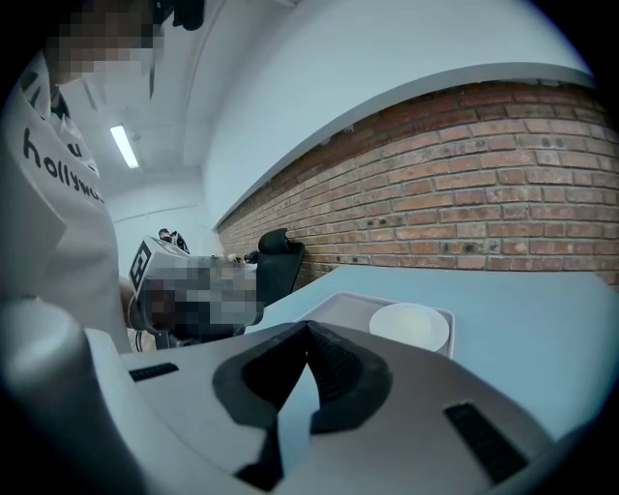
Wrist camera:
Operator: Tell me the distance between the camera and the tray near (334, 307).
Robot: Approximately 0.379 metres
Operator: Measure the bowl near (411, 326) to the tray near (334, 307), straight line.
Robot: Approximately 0.197 metres
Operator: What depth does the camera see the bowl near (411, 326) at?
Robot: Approximately 0.235 metres
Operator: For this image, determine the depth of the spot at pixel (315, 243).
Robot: Approximately 0.937 metres
